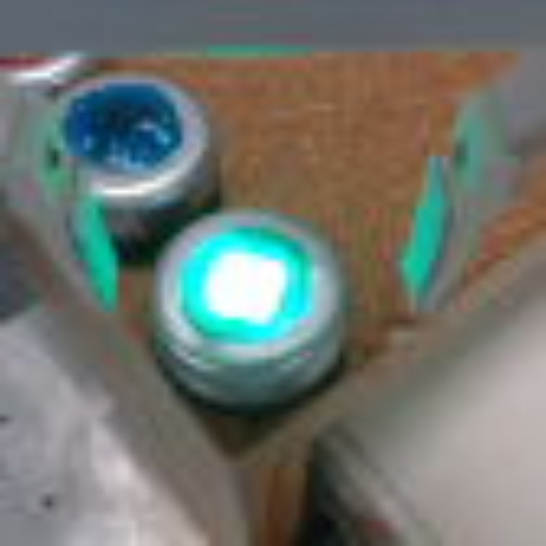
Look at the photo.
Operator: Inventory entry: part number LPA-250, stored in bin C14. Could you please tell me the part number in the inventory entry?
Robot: LPA-250
Operator: How much farther from the viewer is the spot at x=211, y=204 than the green button at pixel x=250, y=295? Measure in centimeters.
Robot: Roughly 5.4 cm farther from the camera.
Operator: So how far away from us is the blue button at pixel x=133, y=133 in this picture? Measure in centimeters.
Robot: 25.1 cm.
Operator: Which is closer to where the photo was taken from, the wooden box at pixel x=328, y=133 or the spot at x=523, y=315?
Robot: The wooden box at pixel x=328, y=133 is the nearer one.
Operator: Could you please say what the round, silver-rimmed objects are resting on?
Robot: A speckled brown surface
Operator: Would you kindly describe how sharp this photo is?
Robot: Blurry and low resolution
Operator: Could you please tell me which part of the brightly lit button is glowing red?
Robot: The brightly lit button is glowing green with a white centre, not red.
